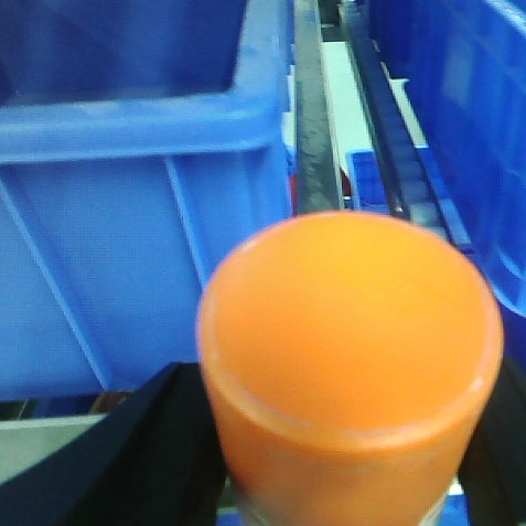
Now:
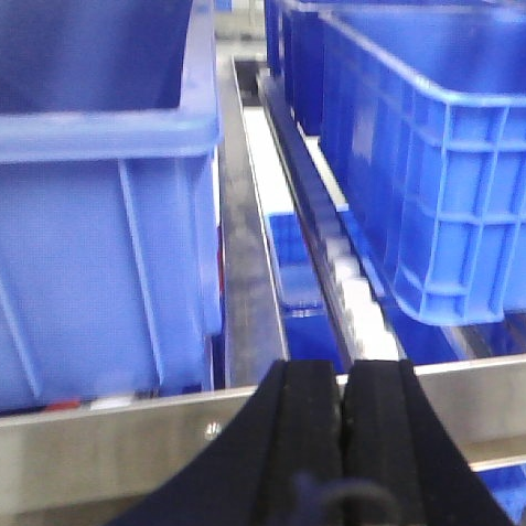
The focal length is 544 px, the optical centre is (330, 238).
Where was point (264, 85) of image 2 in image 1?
[346, 13]
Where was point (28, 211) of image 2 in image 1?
[75, 210]
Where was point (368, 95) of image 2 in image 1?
[465, 38]
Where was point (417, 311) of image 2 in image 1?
[514, 302]
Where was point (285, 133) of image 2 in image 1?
[368, 75]
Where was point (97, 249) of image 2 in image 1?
[153, 248]
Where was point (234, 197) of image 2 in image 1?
[310, 154]
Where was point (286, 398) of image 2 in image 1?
on the gripper
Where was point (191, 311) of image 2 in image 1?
hidden
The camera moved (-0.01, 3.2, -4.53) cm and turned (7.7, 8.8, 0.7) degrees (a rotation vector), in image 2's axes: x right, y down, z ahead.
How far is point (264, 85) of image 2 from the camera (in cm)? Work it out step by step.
In image 1: (346, 13)
Lens distortion: small
Without the rotation = (346, 13) rotated by (-7.7, -8.8, -0.7) degrees = (261, 94)
Parallax in y = 94 - 85 = 9 px, too small to triangulate
Estimated depth ≈ 99.3 cm
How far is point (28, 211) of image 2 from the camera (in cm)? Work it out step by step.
In image 1: (75, 210)
Lens distortion: small
Without the rotation = (75, 210) rotated by (-7.7, -8.8, -0.7) degrees = (-37, 288)
Parallax in y = 288 - 211 = 77 px
Pixels from centre = 288 - 238 = 50 px
Depth = (focal length · move down - pixels from centre · move ahead) / parallax = (544 · 3.2 - 50 · (-4.53)) / 77 = (1740.8 - (-226.5)) / 77 = 1967.3 / 77 = 25.5 cm
